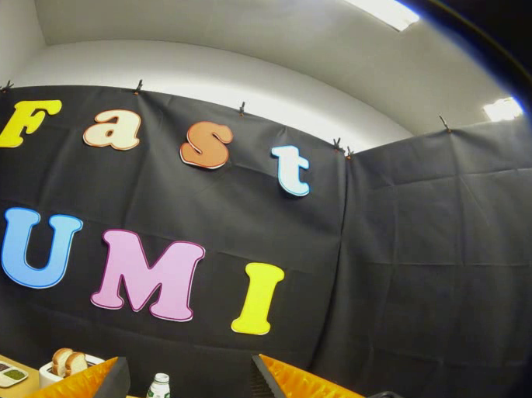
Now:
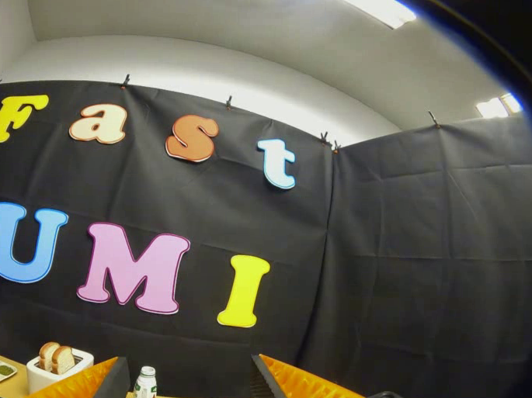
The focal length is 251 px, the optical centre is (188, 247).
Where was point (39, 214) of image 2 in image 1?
[53, 220]
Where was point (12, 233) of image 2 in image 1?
[25, 239]
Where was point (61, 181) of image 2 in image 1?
[76, 187]
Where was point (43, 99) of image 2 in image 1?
[56, 104]
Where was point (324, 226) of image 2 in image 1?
[338, 233]
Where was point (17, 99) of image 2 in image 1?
[30, 104]
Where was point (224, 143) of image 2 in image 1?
[238, 150]
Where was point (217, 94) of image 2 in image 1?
[229, 100]
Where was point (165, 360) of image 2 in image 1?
[180, 367]
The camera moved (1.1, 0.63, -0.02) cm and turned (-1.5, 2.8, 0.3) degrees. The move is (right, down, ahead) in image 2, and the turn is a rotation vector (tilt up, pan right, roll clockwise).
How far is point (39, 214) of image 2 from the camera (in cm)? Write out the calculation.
Match in image 1: (53, 220)
Lens distortion: too large to triangulate
Depth ~ 78.4 cm
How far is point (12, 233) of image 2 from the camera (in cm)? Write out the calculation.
Match in image 1: (25, 239)
Lens distortion: too large to triangulate
Depth ~ 74.4 cm
